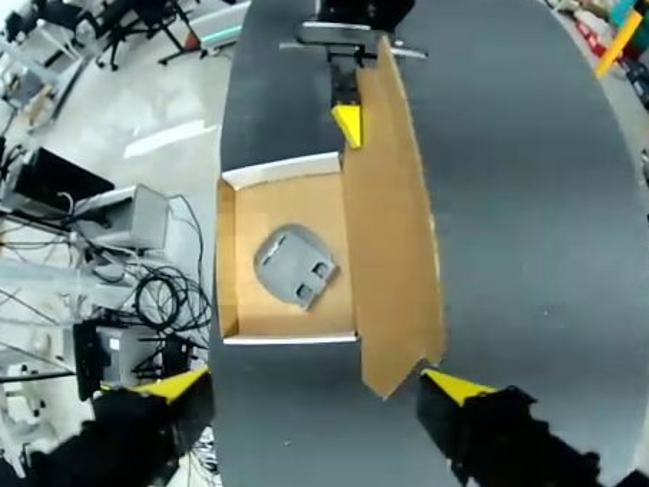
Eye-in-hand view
measured depth of point (533, 156): 33 cm
point (141, 284) farther than point (320, 337) by: 75 cm
depth at point (148, 267): 106 cm
point (271, 209) z-depth: 36 cm
point (141, 284) → point (320, 337) length: 106 cm
point (56, 249) camera depth: 102 cm
point (102, 131) depth from viewpoint: 155 cm
